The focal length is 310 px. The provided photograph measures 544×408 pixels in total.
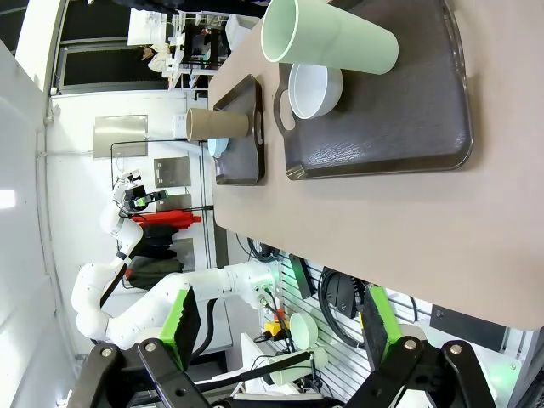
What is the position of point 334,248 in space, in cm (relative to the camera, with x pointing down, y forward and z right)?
(6.1, 52.8, 10.7)

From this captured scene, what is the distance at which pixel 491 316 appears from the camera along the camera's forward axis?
263 millimetres

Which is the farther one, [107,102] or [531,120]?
[107,102]

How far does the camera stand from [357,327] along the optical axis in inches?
27.38

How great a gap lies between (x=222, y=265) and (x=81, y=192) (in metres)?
2.314

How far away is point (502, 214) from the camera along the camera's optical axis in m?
0.252

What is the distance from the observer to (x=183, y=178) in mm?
4360

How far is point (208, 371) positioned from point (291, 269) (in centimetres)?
527.8

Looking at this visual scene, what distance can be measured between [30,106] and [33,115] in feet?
0.501

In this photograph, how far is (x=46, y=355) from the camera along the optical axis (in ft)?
9.000

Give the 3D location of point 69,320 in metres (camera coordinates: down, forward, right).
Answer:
(1.572, 3.660, -3.010)

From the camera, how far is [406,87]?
0.339 m

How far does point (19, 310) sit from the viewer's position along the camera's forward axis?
7.749 feet

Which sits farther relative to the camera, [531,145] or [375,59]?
[375,59]

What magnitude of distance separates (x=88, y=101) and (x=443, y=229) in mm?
4588

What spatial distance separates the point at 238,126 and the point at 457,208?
0.593 metres

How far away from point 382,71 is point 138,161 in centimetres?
419.0

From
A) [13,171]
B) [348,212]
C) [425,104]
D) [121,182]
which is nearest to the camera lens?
[425,104]

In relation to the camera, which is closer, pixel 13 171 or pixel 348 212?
pixel 348 212

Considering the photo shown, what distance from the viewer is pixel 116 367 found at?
0.284 ft

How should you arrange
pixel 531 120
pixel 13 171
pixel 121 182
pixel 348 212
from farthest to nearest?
pixel 13 171 → pixel 121 182 → pixel 348 212 → pixel 531 120

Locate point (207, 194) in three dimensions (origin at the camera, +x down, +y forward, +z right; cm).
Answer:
(-29.1, 453.4, -97.6)

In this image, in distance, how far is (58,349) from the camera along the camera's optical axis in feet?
10.320
